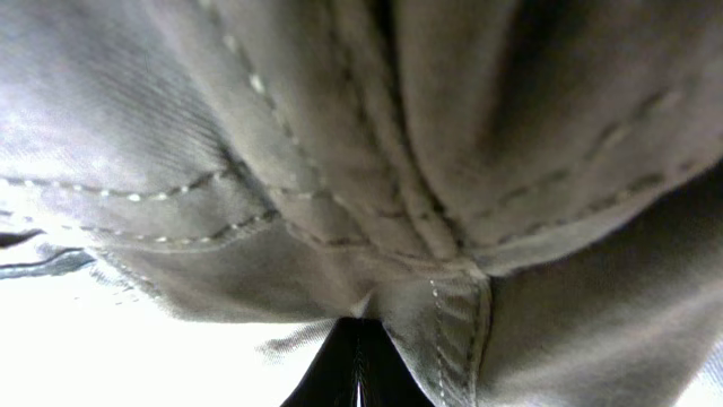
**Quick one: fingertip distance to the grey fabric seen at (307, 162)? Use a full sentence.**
Measured from the fingertips, the grey fabric seen at (307, 162) is 5.2 cm away.

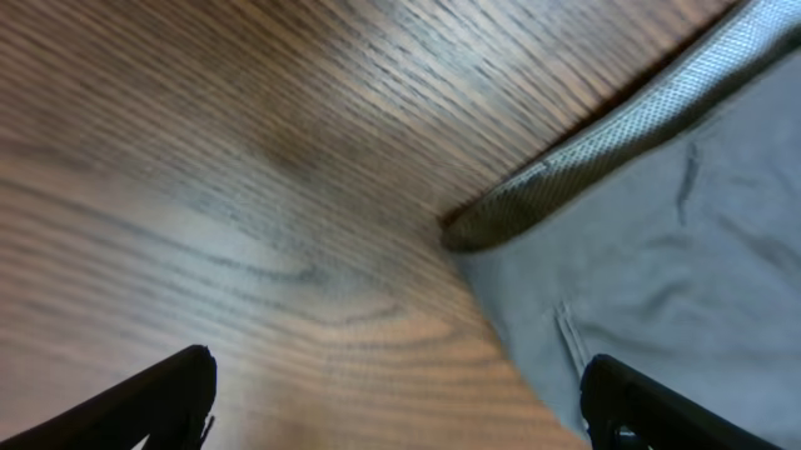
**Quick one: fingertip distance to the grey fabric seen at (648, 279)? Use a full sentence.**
Measured from the fingertips, the grey fabric seen at (648, 279) is 13.8 cm away.

